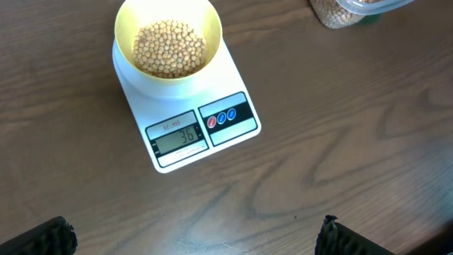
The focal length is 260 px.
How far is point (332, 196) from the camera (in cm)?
35.8
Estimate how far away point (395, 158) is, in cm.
38.0
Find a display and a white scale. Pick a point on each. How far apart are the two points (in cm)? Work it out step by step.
Display: at (184, 136), depth ≈ 33.3 cm
White scale: at (197, 117), depth ≈ 33.6 cm
Difference across the image ≈ 3.0 cm
Depth difference = 33.6 − 33.3 = 0.3 cm
Distance = √(difference across the image² + depth difference²) = √(3.0² + 0.3²) = 3.0 cm
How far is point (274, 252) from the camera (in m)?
0.34
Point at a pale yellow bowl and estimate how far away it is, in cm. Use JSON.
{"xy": [131, 21], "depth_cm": 30.3}
